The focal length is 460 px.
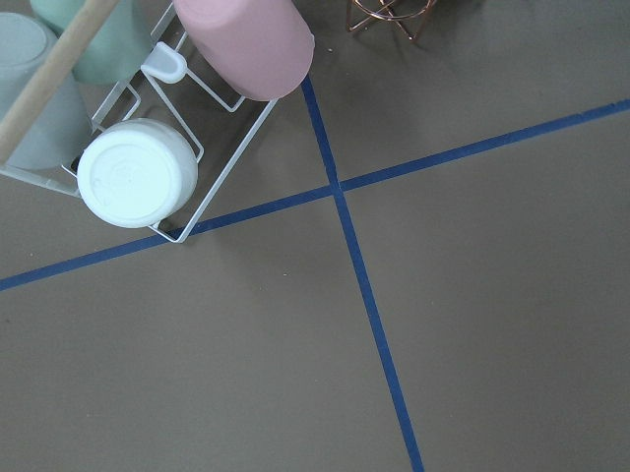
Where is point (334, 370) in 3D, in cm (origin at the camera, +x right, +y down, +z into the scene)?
(1.8, 12.1, 41.8)

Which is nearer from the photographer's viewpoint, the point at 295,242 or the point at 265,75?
the point at 265,75

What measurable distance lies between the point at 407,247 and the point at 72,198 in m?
0.318

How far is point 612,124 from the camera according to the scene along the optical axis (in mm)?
420

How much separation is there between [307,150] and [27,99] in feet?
0.760

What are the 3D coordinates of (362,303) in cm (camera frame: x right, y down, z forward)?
(4.4, 6.0, 42.0)

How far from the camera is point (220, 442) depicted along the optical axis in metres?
0.419

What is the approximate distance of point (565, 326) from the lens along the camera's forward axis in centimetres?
41.4

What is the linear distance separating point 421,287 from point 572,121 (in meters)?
0.208

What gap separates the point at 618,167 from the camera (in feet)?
1.372

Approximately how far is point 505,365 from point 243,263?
0.841 ft

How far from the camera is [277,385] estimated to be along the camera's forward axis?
0.419 m

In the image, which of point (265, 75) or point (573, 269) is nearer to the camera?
point (265, 75)

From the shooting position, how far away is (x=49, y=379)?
0.425 metres

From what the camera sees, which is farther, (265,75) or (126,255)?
(126,255)

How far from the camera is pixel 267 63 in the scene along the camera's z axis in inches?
12.63

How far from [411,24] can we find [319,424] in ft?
1.252

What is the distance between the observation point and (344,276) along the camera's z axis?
0.421 meters

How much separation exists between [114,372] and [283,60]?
315 mm

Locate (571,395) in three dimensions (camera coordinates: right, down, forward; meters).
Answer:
(0.232, 0.143, 0.411)

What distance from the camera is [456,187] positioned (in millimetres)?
422
